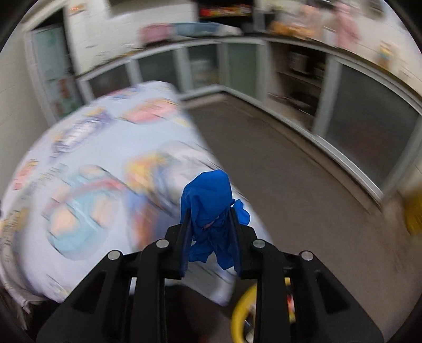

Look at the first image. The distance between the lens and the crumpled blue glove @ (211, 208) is 11.1 cm.
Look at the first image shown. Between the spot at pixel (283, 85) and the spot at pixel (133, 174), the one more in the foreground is the spot at pixel (133, 174).
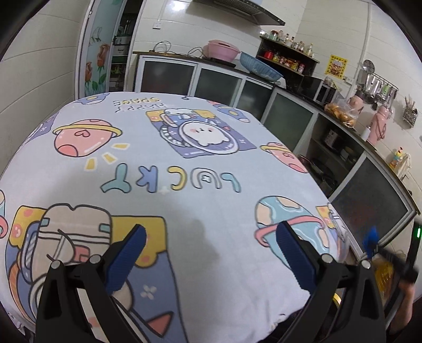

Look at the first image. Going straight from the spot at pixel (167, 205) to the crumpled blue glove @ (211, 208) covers 9.8 cm.
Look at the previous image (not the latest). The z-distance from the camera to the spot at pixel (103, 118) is 42.3 cm.
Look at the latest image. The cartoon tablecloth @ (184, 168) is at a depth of 28.8 cm.
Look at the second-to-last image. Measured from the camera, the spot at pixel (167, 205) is 19.2 cm away.
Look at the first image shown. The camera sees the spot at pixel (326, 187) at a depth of 79.0 cm.
